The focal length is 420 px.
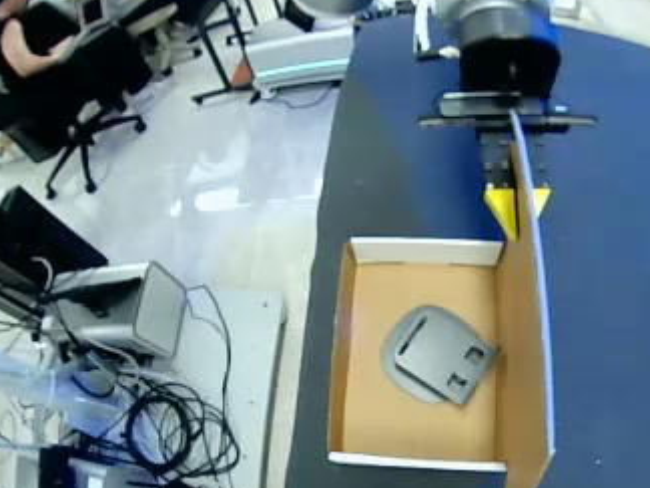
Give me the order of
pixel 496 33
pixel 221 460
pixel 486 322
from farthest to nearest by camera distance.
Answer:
pixel 221 460 > pixel 486 322 > pixel 496 33

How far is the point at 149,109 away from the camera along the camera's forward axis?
2.119m

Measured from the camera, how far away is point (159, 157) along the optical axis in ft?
6.063

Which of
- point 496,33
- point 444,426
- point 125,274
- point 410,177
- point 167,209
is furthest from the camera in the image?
point 167,209

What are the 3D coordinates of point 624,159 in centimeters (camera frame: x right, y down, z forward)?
(36.6, -13.4, 43.4)

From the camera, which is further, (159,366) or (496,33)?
(159,366)

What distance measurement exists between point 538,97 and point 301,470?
36.6cm

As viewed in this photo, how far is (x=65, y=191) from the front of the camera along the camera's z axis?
1999mm

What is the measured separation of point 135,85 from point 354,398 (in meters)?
2.398

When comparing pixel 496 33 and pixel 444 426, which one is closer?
pixel 496 33

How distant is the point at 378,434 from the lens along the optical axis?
331 mm

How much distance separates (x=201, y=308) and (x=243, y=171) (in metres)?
0.621

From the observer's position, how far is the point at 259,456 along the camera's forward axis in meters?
0.975

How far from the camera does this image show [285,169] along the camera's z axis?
1585mm

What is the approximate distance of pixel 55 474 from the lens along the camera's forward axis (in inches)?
29.34

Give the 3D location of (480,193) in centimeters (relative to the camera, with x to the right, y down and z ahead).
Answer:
(16.6, -6.0, 44.0)

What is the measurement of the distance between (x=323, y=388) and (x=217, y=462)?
31.35 inches

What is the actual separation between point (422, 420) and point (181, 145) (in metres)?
1.808

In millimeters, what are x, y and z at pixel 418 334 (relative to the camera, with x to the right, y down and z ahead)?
(83, 80, 364)

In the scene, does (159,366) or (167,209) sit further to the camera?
(167,209)

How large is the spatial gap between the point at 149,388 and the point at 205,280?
42.7 cm

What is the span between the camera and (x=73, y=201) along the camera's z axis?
6.295 ft

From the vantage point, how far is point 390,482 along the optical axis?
308mm
